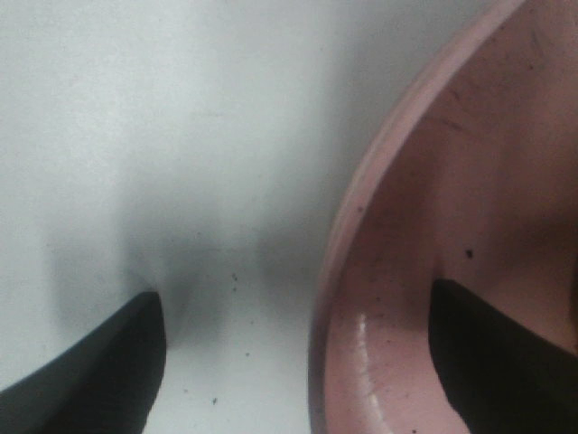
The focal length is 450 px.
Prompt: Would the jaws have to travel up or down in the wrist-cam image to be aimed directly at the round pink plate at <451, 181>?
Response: The answer is up.

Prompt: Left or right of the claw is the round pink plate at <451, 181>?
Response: Right, judging by the image.

